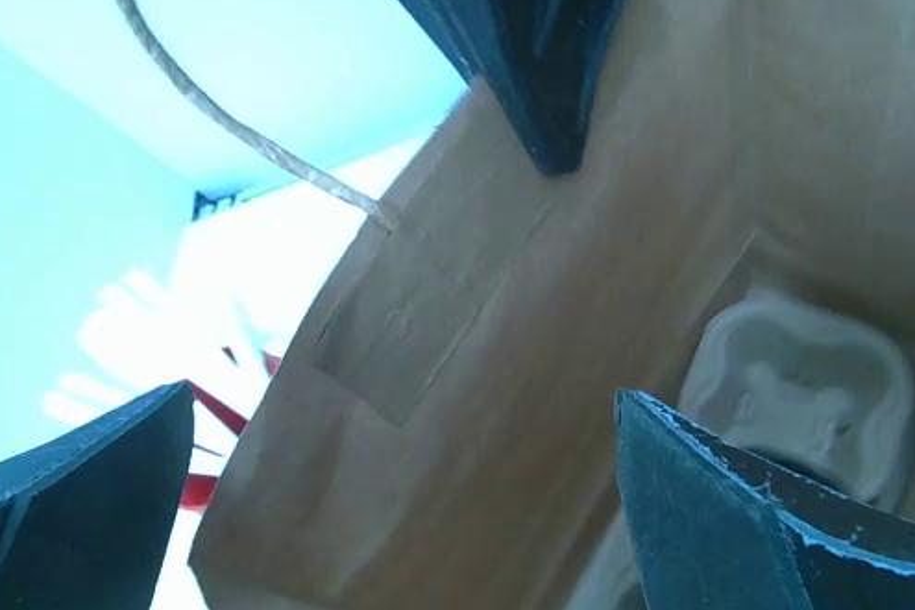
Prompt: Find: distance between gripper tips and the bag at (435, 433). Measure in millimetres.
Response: Around 68 mm.

